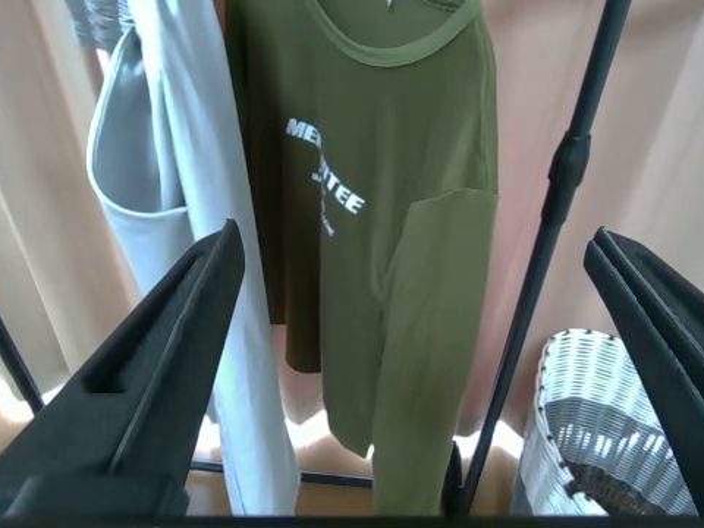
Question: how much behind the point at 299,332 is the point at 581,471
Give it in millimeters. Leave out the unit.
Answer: 353

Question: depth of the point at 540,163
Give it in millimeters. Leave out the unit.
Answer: 696

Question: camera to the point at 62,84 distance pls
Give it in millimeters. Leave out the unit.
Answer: 616

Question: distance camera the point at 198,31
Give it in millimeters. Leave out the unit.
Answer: 295

